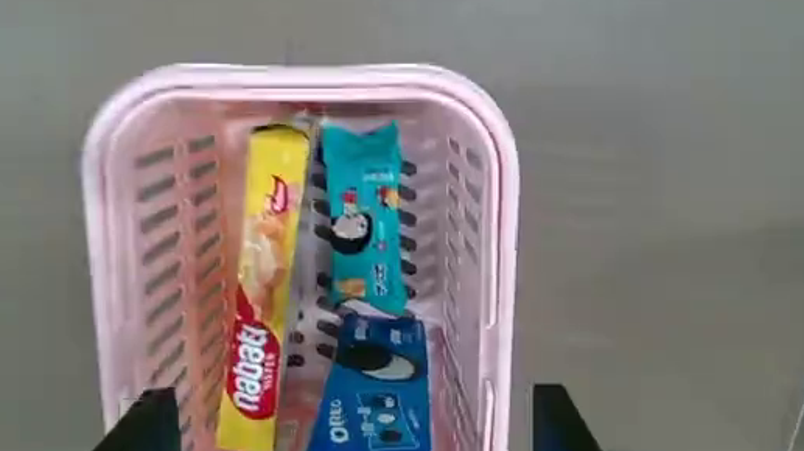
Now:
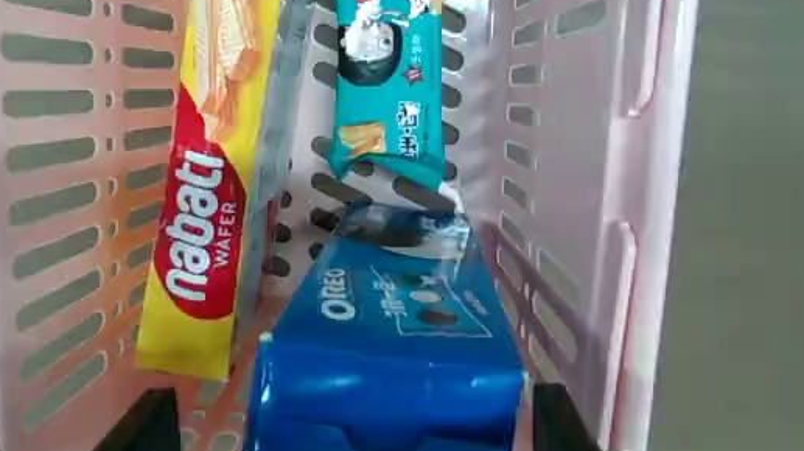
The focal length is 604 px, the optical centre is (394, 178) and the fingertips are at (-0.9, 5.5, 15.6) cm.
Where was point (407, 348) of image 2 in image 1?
out of view
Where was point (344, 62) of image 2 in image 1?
[335, 239]
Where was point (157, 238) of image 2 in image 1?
[227, 371]
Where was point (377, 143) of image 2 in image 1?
[360, 290]
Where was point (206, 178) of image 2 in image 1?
[256, 340]
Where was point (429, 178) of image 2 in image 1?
[395, 305]
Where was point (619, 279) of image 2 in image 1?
[486, 409]
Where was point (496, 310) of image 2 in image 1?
[424, 422]
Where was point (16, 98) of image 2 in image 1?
[150, 313]
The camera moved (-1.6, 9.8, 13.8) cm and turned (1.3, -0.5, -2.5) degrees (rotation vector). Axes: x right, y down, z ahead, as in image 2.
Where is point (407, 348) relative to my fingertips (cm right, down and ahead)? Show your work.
Match in image 1: out of view, so can't triangulate
Depth by eye ≈ 13.9 cm
Right of the camera = (x - centre x) · depth / focal length = (407 - 394) · 13.9 / 604 = 0.3 cm
Down from the camera = (y - centre y) · depth / focal length = (348 - 178) · 13.9 / 604 = 3.9 cm
From the fingertips = (right, down, depth) - fingertips = (0.3, 3.9, 13.9) - (-0.9, 5.5, 15.6) = (1.2, -1.6, -1.7) cm
If I closed now, would that point be between the fingertips? maybe
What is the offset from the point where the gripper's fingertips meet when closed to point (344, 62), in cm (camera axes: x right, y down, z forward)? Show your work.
Match in image 1: (335, 239)
Lens distortion: small
Without the rotation = (335, 239) rotated by (-1.3, 0.5, 2.5) degrees = (337, 250)
Disparity in y = 250 - 62 = 188 px
Pixels from centre = 250 - 178 = 72 px
Depth = (focal length · move down - pixels from centre · move ahead) / disparity = (604 · 9.8 - 72 · 13.8) / 188 = (5919.2 - 993.6) / 188 = 4925.6 / 188 = 26.2 cm
Right of the camera = (x - centre x) · depth / focal length = (344 - 394) · 26.2 / 604 = -2.2 cm
Down from the camera = (y - centre y) · depth / focal length = (62 - 178) · 26.2 / 604 = -5.0 cm
From the fingertips = (right, down, depth) - fingertips = (-2.2, -5.0, 26.2) - (-0.9, 5.5, 15.6) = (-1.3, -10.5, 10.6) cm
If I closed now, would that point be between the fingertips? no
